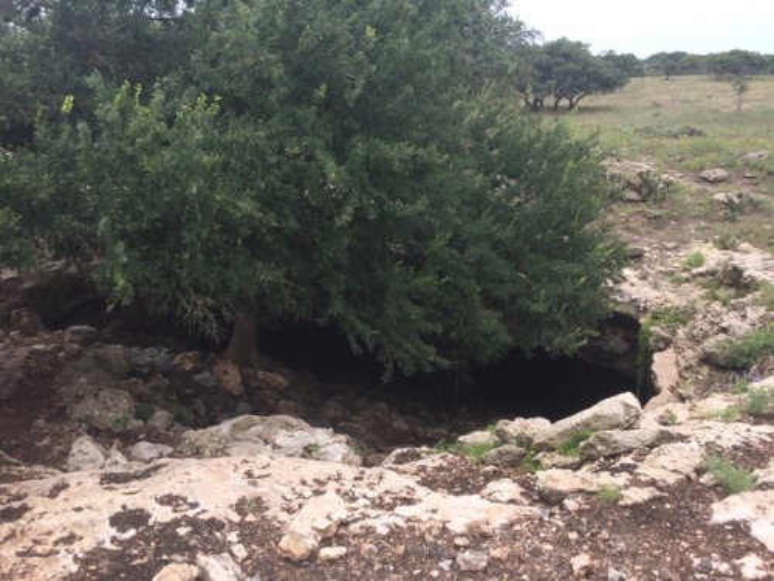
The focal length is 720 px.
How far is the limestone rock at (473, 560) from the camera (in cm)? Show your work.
Edges: (455, 560), (488, 561)
True size ~ 23.9 cm
Apparent size = sqrt((488 - 455)**2 + (561 - 560)**2) = 33 px
Depth = focal length * true size / apparent size = 720 * 23.9 / 33 = 521.5 cm
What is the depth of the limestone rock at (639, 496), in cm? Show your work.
Edges: (617, 502), (666, 493)
True size ~ 40.5 cm
Apparent size = sqrt((666 - 617)**2 + (502 - 493)**2) = 50 px
Depth = focal length * true size / apparent size = 720 * 40.5 / 50 = 583.2 cm
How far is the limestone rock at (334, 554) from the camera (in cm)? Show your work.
Edges: (317, 554), (347, 552)
True size ~ 22.2 cm
Apparent size = sqrt((347 - 317)**2 + (554 - 552)**2) = 30 px
Depth = focal length * true size / apparent size = 720 * 22.2 / 30 = 532.8 cm
